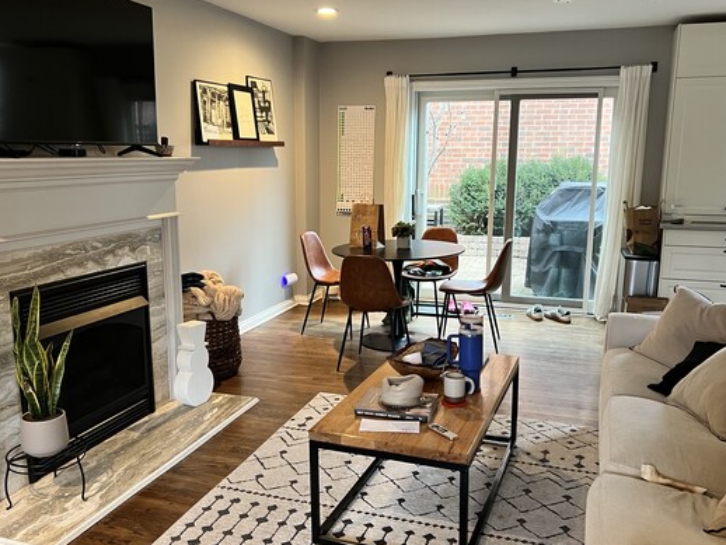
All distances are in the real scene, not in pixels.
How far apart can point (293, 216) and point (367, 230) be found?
1620mm

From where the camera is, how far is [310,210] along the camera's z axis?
21.2ft

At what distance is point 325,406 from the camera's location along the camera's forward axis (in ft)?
12.5

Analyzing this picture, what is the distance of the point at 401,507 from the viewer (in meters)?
2.70

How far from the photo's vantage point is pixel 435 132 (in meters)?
6.40

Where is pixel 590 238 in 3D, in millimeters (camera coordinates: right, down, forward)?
(2036, -300, 6052)

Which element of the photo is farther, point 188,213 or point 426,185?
point 426,185

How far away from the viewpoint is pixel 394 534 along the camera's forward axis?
252 centimetres

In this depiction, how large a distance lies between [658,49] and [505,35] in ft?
4.10

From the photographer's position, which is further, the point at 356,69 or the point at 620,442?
the point at 356,69

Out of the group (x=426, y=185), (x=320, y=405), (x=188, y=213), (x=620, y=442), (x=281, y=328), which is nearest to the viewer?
(x=620, y=442)

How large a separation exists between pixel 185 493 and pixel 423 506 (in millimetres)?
1002

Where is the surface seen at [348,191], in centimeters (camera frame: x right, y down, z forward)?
(-14, -79, 654)

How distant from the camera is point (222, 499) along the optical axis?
2772mm

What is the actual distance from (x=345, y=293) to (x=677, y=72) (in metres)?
3.04

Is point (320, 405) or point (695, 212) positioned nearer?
point (320, 405)

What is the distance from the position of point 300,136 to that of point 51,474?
401 centimetres

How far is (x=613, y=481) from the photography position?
206 cm

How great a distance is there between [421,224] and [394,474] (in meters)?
3.87

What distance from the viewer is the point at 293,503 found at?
2.74 metres

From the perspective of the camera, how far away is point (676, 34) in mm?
5194

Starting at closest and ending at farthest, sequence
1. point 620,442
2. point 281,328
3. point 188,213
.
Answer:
point 620,442 → point 188,213 → point 281,328

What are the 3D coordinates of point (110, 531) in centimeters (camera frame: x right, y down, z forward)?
(-96, 98, 254)
